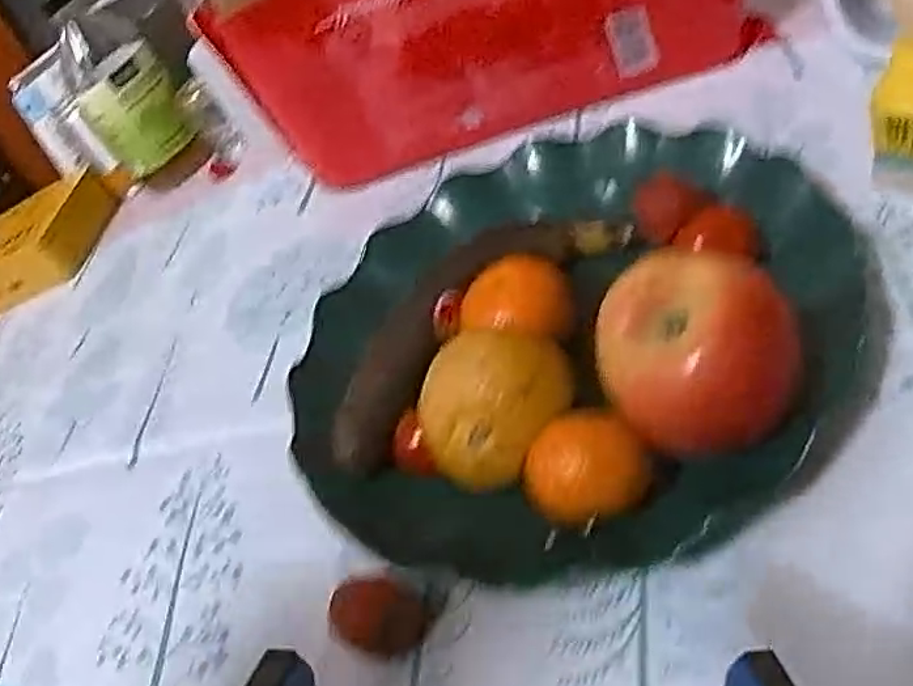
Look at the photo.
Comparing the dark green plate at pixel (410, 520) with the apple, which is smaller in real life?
apple
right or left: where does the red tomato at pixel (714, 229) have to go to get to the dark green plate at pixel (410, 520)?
left
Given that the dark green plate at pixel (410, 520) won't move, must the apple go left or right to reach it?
left
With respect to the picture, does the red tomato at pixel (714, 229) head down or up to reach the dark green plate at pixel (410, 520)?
down
